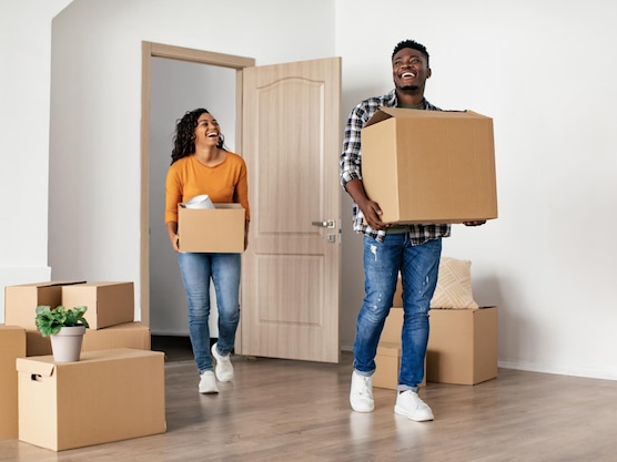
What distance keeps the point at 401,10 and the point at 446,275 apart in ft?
6.38

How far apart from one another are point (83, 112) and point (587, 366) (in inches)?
121

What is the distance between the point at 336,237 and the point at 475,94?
1187 mm

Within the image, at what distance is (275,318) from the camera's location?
5144 millimetres

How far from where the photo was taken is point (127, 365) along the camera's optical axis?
9.43 ft

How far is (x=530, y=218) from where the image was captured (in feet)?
15.5

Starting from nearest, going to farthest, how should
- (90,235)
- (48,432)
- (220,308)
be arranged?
(48,432) → (220,308) → (90,235)

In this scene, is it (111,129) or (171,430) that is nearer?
(171,430)

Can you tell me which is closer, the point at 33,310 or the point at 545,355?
the point at 33,310

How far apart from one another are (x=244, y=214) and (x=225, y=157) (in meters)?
0.31

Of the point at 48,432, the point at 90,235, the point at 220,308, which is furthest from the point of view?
the point at 90,235

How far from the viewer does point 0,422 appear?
294 centimetres

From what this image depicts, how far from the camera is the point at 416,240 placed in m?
3.15

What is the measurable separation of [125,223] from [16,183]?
747 mm

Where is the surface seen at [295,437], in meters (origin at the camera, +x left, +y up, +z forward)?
(0.04, -0.72, 2.93)

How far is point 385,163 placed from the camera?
9.52 ft

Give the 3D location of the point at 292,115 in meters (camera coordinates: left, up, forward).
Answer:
(0.10, 0.71, 5.14)

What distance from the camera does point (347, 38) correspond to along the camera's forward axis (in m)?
5.75

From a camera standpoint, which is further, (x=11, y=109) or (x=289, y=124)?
(x=289, y=124)

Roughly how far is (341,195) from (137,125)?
1372 millimetres

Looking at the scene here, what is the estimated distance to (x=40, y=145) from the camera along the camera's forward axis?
14.2 ft

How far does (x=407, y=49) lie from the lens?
311 centimetres

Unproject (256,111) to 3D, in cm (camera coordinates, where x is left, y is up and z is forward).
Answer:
(32, 75, 527)
